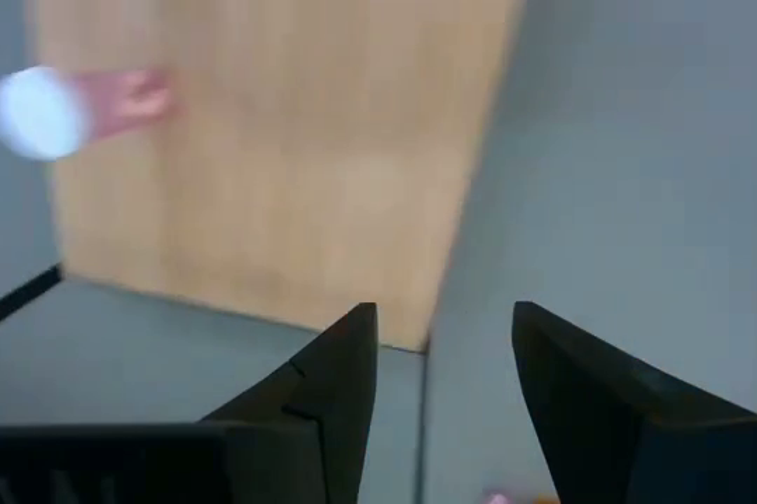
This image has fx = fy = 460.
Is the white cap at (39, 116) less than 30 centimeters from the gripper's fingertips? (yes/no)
Yes
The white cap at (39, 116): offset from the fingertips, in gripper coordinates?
12.7 centimeters to the left, 4.6 centimeters up and 5.1 centimeters forward
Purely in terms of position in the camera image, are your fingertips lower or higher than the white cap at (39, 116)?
Lower
